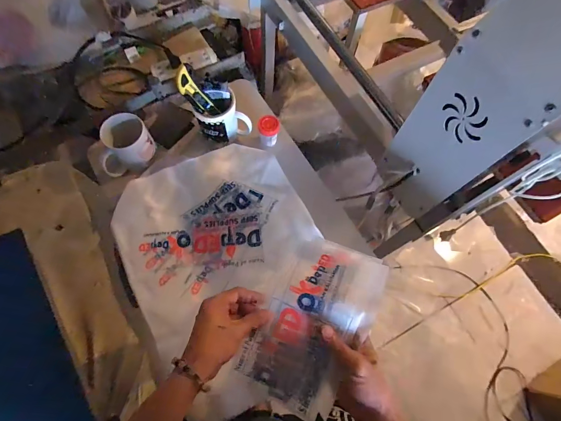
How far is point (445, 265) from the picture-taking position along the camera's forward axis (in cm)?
133.2

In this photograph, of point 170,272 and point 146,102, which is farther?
point 146,102

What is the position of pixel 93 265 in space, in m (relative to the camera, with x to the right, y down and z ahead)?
(-0.345, 0.102, 0.576)

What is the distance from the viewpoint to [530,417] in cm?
114.4

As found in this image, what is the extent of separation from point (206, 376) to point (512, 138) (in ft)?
1.607

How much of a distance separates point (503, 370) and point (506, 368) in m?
0.015

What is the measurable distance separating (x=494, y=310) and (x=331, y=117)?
1021 millimetres

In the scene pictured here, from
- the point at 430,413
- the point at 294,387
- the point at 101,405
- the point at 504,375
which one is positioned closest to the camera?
the point at 294,387

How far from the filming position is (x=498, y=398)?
3.871 ft

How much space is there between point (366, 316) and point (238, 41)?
3.620 ft

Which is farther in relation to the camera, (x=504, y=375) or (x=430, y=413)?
(x=504, y=375)

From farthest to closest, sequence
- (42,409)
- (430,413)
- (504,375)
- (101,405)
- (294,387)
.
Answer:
(504,375), (430,413), (42,409), (101,405), (294,387)

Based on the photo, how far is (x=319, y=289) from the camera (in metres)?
0.443

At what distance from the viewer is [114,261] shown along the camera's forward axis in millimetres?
581

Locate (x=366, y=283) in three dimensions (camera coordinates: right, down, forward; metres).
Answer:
(0.122, 0.104, 0.444)

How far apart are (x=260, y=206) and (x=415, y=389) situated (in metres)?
0.984

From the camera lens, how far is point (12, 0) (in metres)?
0.659

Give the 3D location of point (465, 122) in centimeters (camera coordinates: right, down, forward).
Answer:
(27.7, -13.1, 46.7)

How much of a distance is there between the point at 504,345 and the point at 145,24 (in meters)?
1.636

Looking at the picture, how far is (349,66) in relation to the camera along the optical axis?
74.7 centimetres

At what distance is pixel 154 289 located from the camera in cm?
54.7

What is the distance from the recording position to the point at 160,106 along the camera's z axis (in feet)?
2.377

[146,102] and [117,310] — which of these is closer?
[117,310]
